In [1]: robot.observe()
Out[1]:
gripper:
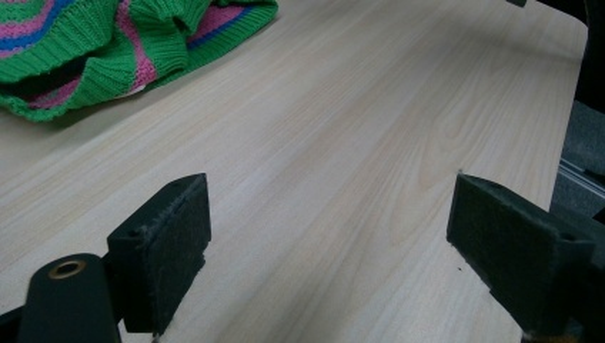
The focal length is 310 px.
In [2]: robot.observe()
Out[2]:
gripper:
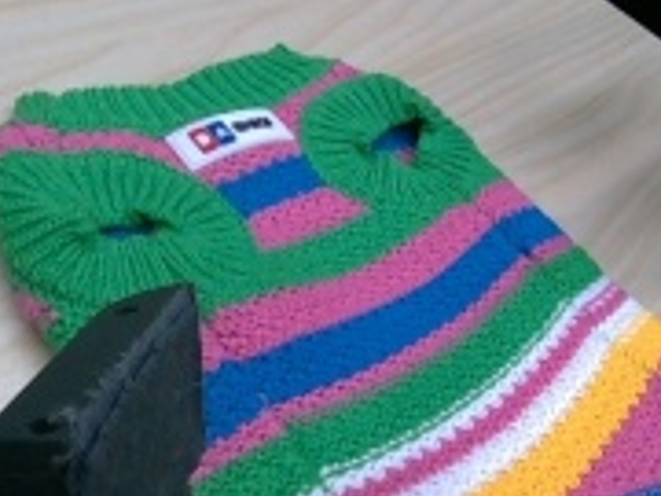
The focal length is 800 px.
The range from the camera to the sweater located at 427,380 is 204 mm.
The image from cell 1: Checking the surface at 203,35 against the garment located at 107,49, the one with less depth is the garment located at 107,49.
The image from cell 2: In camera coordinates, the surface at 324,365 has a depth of 194 mm.
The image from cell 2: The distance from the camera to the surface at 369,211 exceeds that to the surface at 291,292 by 38 mm.
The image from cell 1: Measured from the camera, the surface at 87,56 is 174 mm away.
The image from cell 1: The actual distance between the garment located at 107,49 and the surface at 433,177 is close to 206 mm.
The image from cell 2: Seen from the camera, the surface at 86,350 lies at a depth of 83 mm.
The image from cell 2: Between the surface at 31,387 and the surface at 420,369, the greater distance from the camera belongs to the surface at 420,369.
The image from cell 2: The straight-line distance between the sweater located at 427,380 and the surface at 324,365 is 28 mm.
